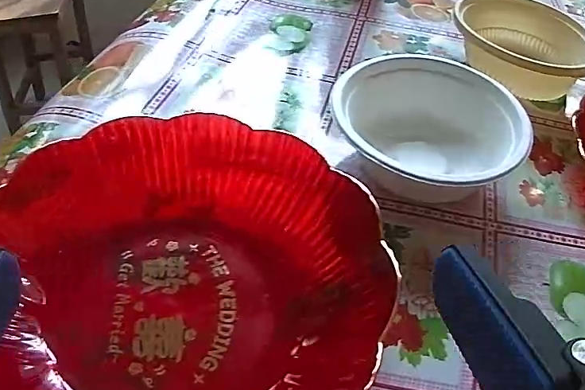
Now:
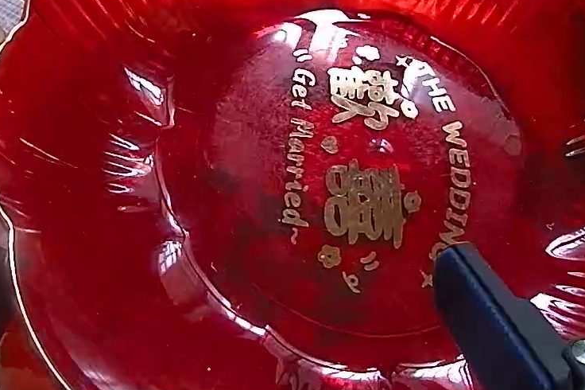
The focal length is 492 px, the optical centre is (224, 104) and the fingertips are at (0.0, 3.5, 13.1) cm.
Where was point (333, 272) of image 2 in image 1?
[137, 377]
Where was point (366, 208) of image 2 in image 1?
[159, 340]
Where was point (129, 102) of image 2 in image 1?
[22, 293]
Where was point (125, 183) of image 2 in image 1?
[19, 336]
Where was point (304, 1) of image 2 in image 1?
[132, 218]
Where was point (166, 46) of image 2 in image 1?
[42, 261]
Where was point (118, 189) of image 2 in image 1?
[15, 339]
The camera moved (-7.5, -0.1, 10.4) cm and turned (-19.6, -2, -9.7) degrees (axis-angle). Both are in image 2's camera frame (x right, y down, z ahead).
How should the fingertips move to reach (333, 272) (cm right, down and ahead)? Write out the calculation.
Match in image 1: (137, 377)
Lens distortion: too large to triangulate
Depth ≈ 12.1 cm
Right of the camera ≈ 2.8 cm
Down from the camera ≈ 4.4 cm
Offset = (right, down, depth) − fingertips = (2.8, 4.4, 12.1) − (0.0, 3.5, 13.1) = (2.8, 0.9, -1.0) cm
Would closing now pinch that exact spot? maybe
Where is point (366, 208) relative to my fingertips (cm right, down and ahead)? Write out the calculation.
Match in image 1: (159, 340)
Lens distortion: too large to triangulate
Depth ≈ 13.3 cm
Right of the camera ≈ 4.0 cm
Down from the camera ≈ 2.9 cm
Offset = (right, down, depth) − fingertips = (4.0, 2.9, 13.3) − (0.0, 3.5, 13.1) = (4.0, -0.6, 0.2) cm
Would closing now pinch that exact spot? maybe
